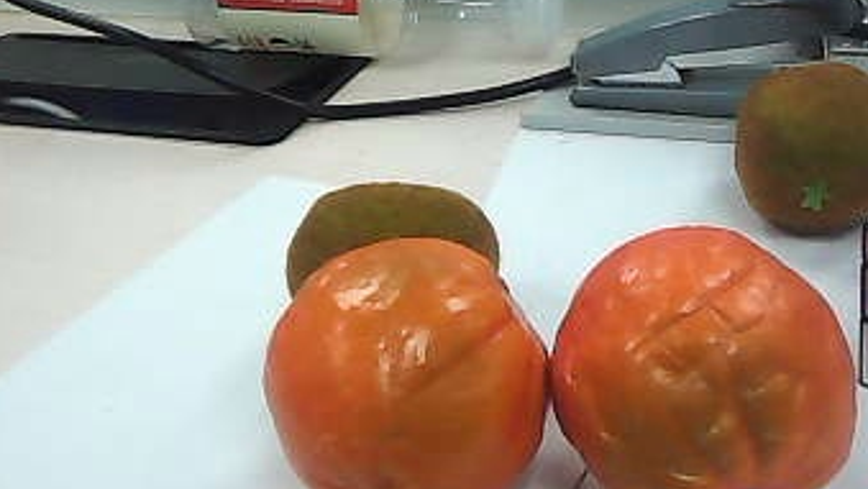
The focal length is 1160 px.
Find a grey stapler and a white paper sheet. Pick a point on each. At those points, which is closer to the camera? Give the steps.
Grey stapler: at (690, 57), depth ≈ 50.7 cm
White paper sheet: at (116, 462), depth ≈ 36.2 cm
Comparison: 36.2 < 50.7
Closer: white paper sheet
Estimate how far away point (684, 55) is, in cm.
50.7
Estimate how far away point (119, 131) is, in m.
0.58
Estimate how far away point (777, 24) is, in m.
0.48
